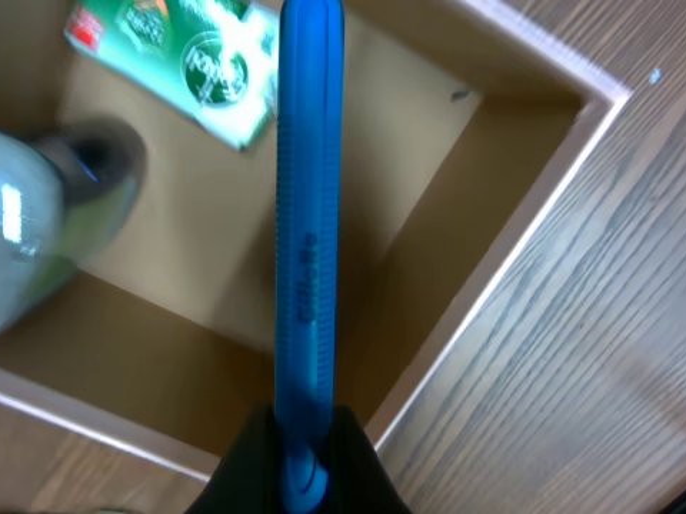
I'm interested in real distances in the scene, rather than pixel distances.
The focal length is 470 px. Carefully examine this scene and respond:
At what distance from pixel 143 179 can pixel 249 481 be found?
0.206m

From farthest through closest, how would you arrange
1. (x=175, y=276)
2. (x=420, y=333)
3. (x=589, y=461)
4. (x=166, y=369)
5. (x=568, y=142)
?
1. (x=589, y=461)
2. (x=175, y=276)
3. (x=166, y=369)
4. (x=420, y=333)
5. (x=568, y=142)

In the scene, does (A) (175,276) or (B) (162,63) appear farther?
(A) (175,276)

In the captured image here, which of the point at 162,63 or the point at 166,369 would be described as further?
the point at 166,369

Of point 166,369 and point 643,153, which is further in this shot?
point 643,153

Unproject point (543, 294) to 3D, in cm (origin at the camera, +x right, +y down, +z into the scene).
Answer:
(11.7, 2.2, 28.1)

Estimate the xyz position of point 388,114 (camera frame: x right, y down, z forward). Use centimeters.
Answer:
(2.2, -7.2, 23.7)

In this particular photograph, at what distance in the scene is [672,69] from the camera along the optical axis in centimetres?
24.4

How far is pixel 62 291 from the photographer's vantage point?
220 mm

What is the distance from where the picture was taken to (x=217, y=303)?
10.32 inches

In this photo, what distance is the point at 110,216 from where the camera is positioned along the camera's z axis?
19.8cm

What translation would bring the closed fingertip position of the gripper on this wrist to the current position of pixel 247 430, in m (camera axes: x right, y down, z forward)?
(-0.008, -0.004, -0.016)

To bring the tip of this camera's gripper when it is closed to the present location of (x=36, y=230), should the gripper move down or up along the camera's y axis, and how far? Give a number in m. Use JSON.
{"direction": "up", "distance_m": 0.042}

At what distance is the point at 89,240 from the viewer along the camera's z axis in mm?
185

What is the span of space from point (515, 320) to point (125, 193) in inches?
8.99

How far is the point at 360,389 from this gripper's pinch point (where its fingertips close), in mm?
118

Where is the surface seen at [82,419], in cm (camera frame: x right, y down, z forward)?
(-9.8, 6.1, 16.6)

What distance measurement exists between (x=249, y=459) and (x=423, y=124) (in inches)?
8.08

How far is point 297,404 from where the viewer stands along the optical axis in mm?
78

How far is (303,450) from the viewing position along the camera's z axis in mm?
79

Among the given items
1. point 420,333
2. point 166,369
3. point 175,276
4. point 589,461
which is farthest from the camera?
point 589,461

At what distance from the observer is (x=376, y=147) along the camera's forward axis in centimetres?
24.2

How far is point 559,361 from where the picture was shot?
11.75 inches

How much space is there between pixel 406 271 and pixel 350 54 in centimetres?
10.9

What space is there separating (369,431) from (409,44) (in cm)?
17.5

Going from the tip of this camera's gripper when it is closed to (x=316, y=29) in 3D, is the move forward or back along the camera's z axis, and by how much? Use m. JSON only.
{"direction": "back", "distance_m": 0.022}

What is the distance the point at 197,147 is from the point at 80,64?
0.066 metres
